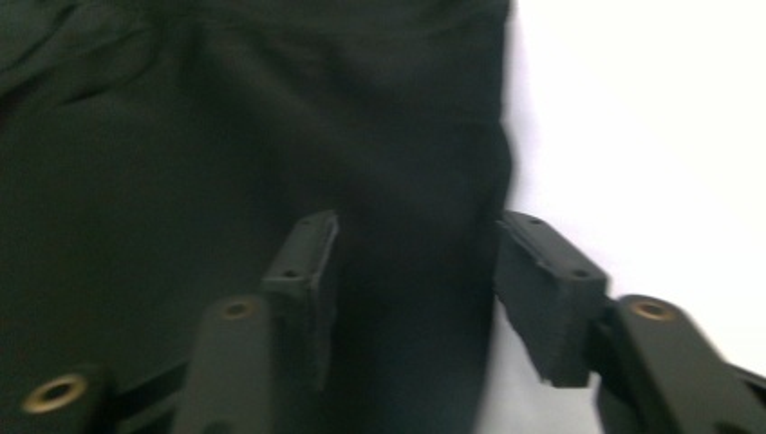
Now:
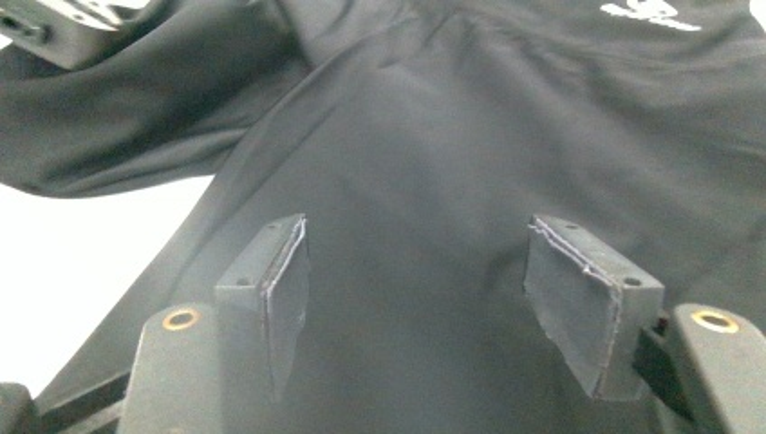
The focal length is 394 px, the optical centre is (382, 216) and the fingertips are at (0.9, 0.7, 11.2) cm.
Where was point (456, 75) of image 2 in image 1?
[181, 89]
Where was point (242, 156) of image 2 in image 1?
out of view
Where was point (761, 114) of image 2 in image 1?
[478, 77]
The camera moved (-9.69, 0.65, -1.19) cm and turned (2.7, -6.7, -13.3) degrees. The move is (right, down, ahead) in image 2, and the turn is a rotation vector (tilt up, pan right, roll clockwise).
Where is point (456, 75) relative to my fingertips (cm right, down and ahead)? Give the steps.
Match in image 1: (181, 89)
Lens distortion: small
Corrected for the turn = (181, 89) rotated by (-2.7, 6.7, 13.3) degrees = (268, 79)
Disparity in x = 268 − 456 = -188 px
Pixels from centre = 268 − 382 = -114 px
Depth = (focal length × move right − pixels from centre × move ahead) / disparity = (394 × (-9.69) − (-114) × (-1.19)) / (-188) = (-3817.86 − 135.66) / (-188) = -3953.52 / (-188) = 21.0 cm
Right of the camera = (x − centre x) × depth / focal length = (456 − 382) × 21.0 / 394 = 3.9 cm
Down from the camera = (y − centre y) × depth / focal length = (75 − 216) × 21.0 / 394 = -7.5 cm
Offset = (right, down, depth) − fingertips = (3.9, -7.5, 21.0) − (0.9, 0.7, 11.2) = (3.0, -8.2, 9.8) cm
Would the fingertips close on that exact spot? no
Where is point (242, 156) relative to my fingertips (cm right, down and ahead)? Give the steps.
Match in image 1: out of view, so can't triangulate
Depth ≈ 18.4 cm
Right of the camera = (x − centre x) × depth / focal length = (242 − 382) × 18.4 / 394 = -6.5 cm
Down from the camera = (y − centre y) × depth / focal length = (156 − 216) × 18.4 / 394 = -2.8 cm
Offset = (right, down, depth) − fingertips = (-6.5, -2.8, 18.4) − (0.9, 0.7, 11.2) = (-7.4, -3.5, 7.2) cm
Would the fingertips close on that exact spot? no
